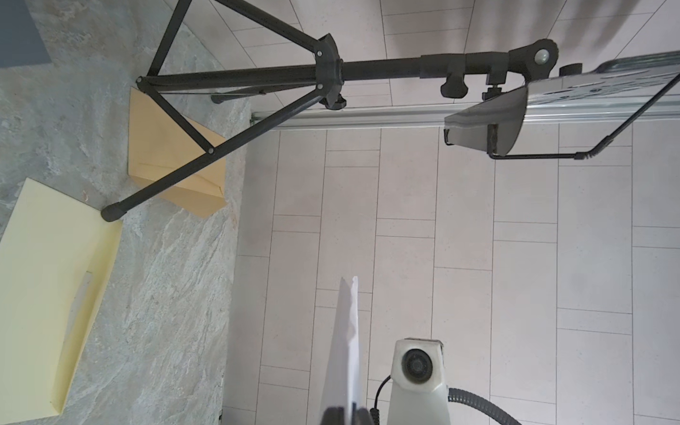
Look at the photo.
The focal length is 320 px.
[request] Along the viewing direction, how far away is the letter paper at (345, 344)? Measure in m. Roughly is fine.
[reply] It's about 0.09 m away.
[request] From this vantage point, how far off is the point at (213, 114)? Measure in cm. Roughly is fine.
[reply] It's about 61 cm away.
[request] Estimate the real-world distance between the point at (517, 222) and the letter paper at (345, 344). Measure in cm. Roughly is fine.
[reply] My estimate is 66 cm.
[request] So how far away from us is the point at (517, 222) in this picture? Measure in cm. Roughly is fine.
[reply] That's 64 cm.
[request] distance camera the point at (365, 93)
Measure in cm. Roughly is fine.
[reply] Maybe 68 cm.
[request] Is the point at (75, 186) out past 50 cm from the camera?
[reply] no
